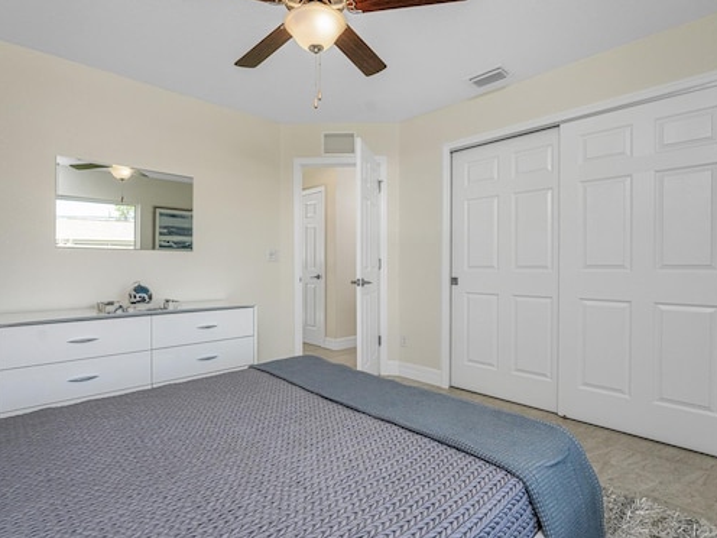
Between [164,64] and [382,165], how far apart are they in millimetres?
2049

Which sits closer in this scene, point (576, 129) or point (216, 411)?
point (216, 411)

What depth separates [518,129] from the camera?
3.18 metres

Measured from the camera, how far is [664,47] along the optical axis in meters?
2.55

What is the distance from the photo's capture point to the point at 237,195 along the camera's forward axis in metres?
3.74

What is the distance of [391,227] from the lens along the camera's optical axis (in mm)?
4058

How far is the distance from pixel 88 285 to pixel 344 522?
2820 millimetres

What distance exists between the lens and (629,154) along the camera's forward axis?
2.70m

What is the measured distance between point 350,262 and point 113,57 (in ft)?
11.1

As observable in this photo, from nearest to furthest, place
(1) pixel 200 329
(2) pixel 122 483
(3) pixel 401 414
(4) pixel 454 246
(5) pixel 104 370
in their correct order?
(2) pixel 122 483 < (3) pixel 401 414 < (5) pixel 104 370 < (1) pixel 200 329 < (4) pixel 454 246

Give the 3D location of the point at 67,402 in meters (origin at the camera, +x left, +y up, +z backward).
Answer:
(1.69, -0.77, -2.29)

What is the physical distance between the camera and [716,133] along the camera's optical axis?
7.86 ft

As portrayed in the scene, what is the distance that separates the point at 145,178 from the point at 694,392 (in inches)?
156

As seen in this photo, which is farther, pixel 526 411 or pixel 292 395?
pixel 526 411

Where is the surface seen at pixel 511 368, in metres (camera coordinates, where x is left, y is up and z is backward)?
(-1.21, -0.79, -3.29)

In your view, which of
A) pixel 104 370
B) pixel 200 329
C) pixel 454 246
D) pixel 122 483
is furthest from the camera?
pixel 454 246

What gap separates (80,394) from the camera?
2.33m

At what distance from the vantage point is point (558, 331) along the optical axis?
3.01 m

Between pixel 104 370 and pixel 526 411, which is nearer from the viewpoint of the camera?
pixel 104 370

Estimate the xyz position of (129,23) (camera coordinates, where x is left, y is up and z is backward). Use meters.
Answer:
(1.36, 1.45, -2.38)

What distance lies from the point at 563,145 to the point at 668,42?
2.51 feet

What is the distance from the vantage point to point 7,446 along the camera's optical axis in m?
1.07

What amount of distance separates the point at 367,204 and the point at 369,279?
0.65 metres
